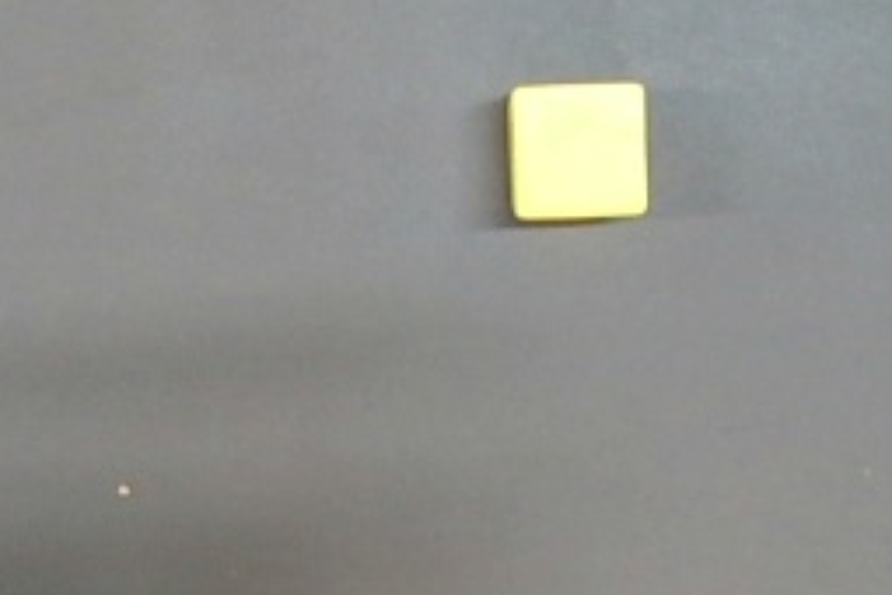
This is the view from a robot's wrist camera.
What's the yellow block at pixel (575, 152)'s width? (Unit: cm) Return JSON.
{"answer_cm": 5.3}
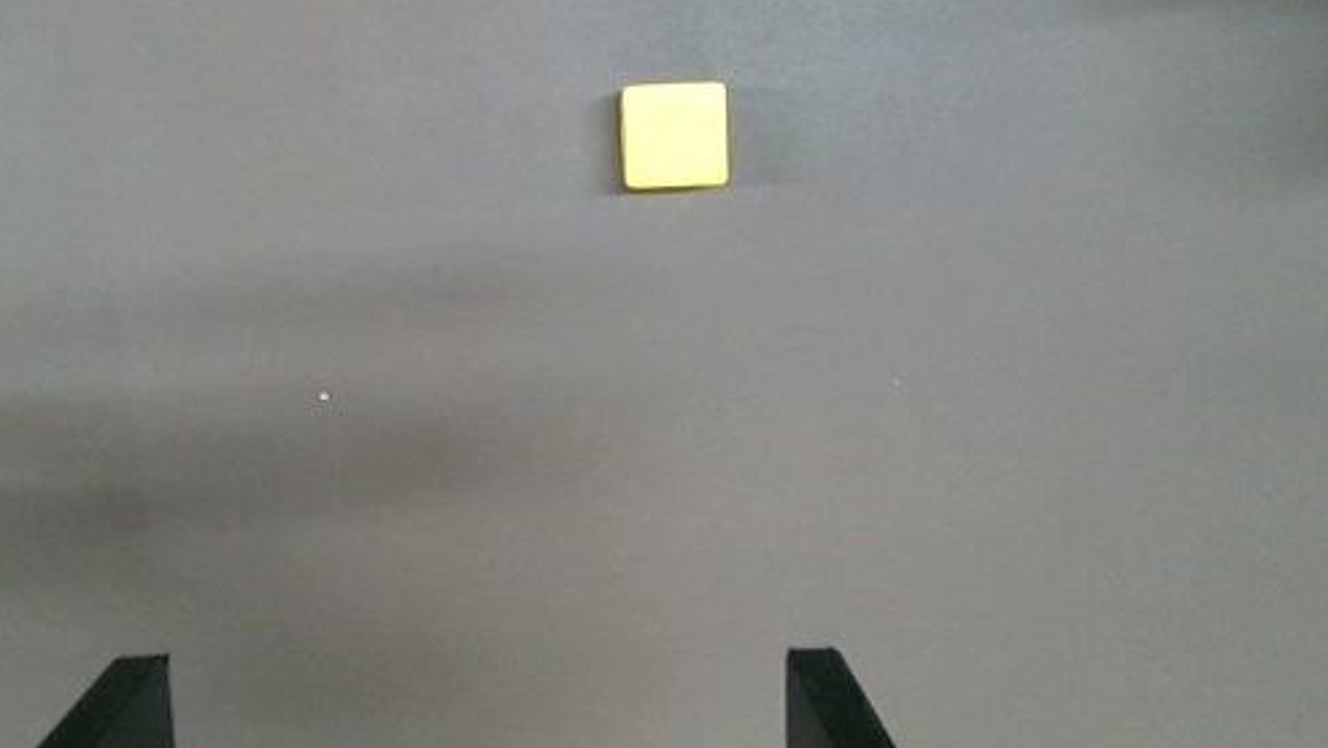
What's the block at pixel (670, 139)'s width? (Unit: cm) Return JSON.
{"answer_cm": 5.2}
